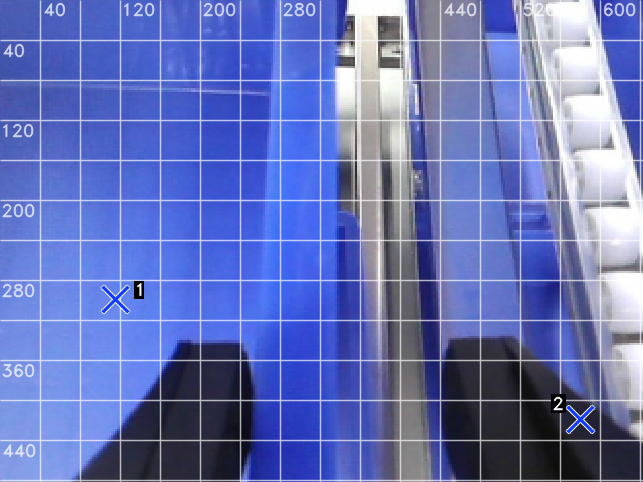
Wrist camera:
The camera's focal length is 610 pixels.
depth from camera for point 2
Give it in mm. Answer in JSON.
{"value_mm": 84}
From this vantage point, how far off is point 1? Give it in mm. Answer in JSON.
{"value_mm": 283}
